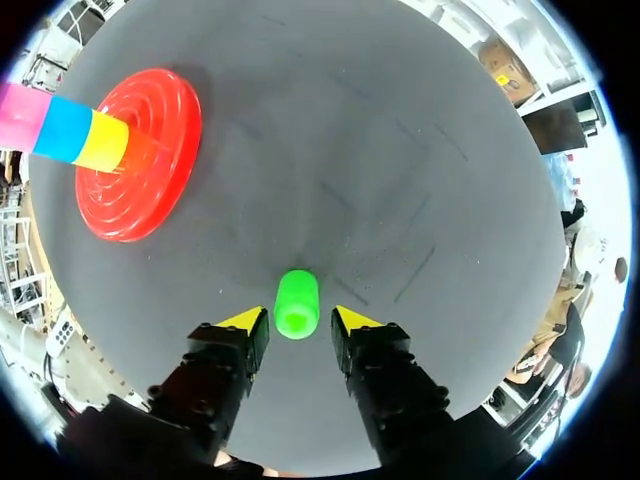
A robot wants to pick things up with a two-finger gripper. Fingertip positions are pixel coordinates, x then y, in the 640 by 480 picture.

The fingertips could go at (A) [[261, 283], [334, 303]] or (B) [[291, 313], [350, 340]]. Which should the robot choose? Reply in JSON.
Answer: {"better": "A", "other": "finger_hits_object"}

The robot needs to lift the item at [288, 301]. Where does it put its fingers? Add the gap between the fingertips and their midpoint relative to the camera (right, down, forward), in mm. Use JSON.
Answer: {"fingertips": [[262, 295], [331, 298]], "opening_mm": 45, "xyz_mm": [-7, 41, 132]}

